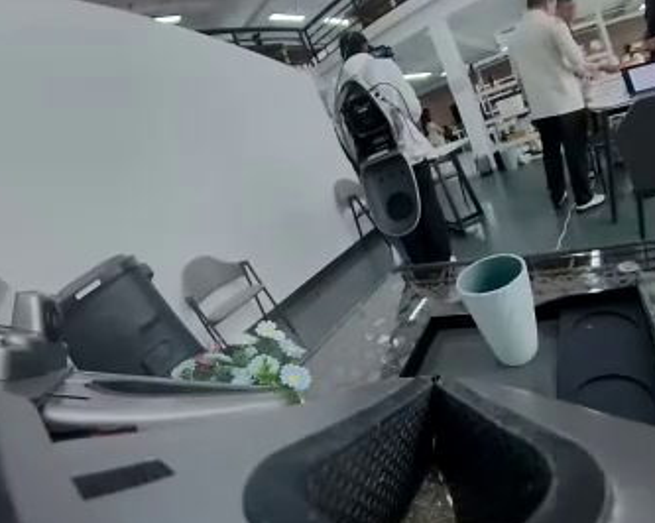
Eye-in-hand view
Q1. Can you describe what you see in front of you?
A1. I see my gripper at the bottom edge of an indoor workspace, with a counter and other items nearby, and people standing by tables in the background.

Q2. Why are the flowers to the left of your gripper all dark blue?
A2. They aren't dark blue; they're mostly white with yellow centres.

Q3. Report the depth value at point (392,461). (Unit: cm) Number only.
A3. 8.0

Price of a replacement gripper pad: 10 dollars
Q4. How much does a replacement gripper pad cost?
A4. 10 dollars

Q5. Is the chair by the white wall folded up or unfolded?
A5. It's unfolded.

